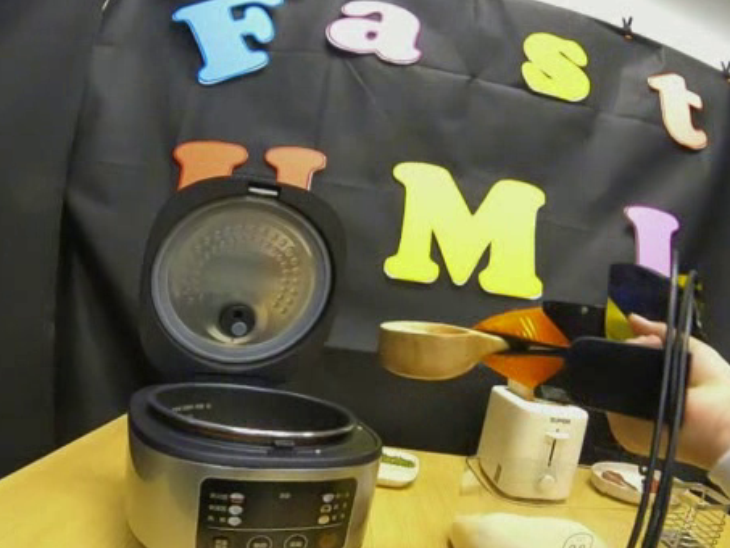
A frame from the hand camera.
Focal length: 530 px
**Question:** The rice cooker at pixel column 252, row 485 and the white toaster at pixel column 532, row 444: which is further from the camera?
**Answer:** the white toaster

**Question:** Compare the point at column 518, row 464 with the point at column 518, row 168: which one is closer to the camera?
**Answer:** the point at column 518, row 464

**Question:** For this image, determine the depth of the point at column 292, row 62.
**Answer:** 1.115 m

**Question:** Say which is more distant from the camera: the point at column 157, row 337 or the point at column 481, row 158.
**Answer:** the point at column 481, row 158

